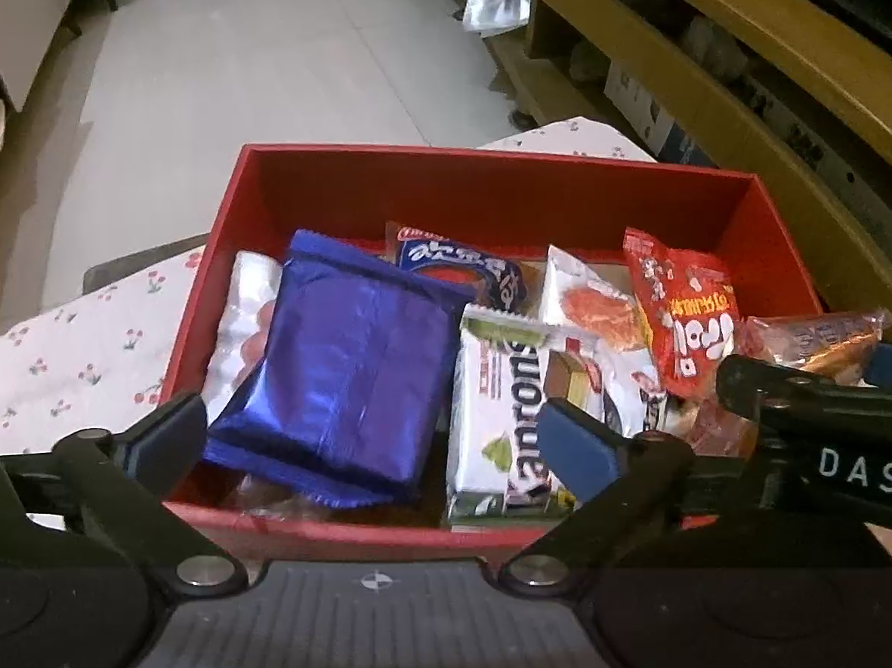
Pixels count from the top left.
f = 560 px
1. what depth is the red box at
11.3 inches, roughly.
2. What's the camera depth reading for the red candy bag?
Close to 10.0 inches.
3. Verify: width of the blue packet at pixel (337, 410) > 5 inches? (yes/no)
No
